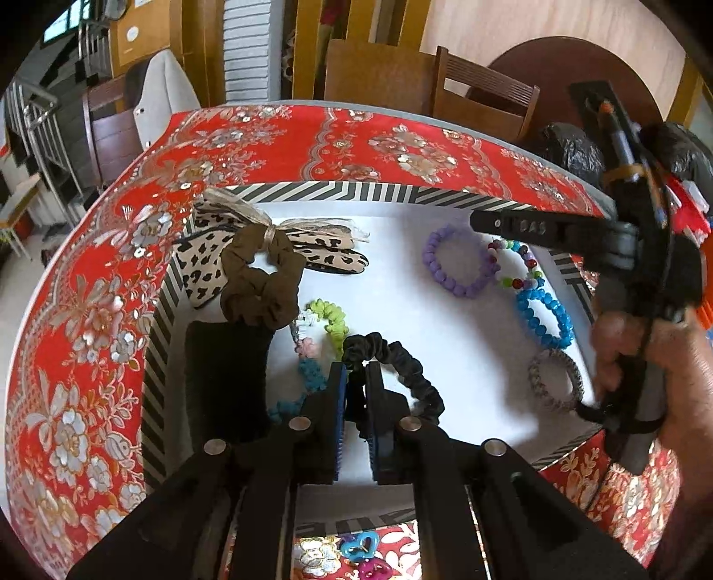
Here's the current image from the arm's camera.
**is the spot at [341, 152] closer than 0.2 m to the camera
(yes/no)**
no

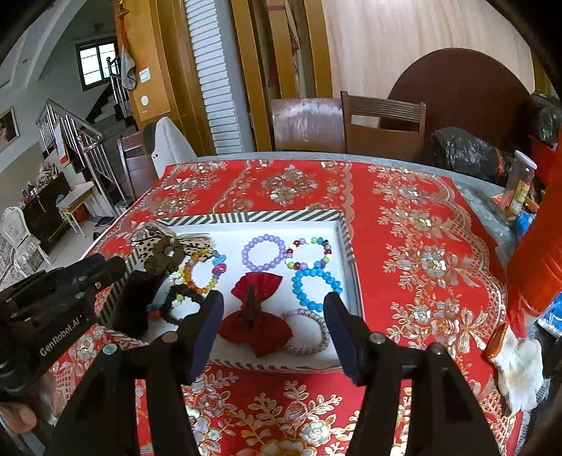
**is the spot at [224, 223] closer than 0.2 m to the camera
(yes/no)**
no

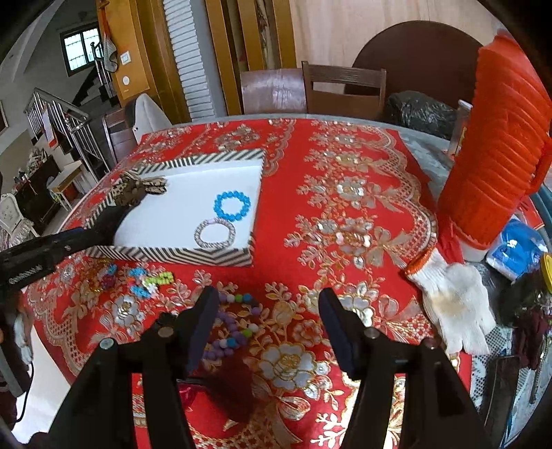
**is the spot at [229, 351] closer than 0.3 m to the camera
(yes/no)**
yes

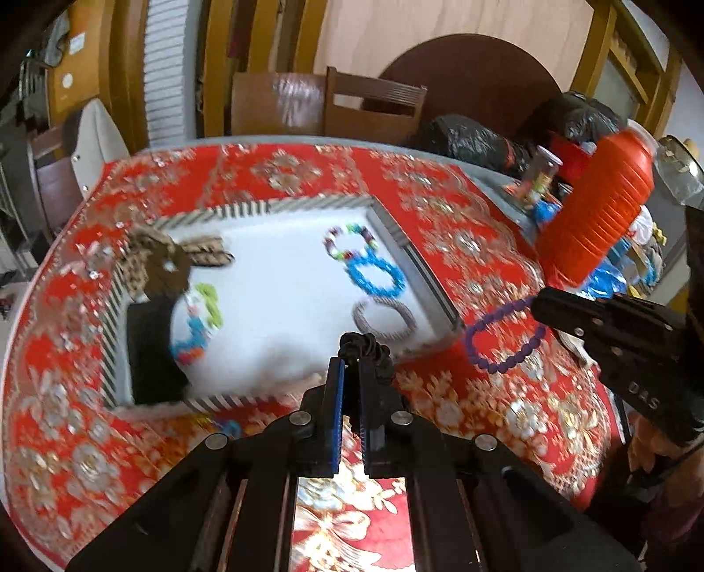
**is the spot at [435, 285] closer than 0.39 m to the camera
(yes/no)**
yes

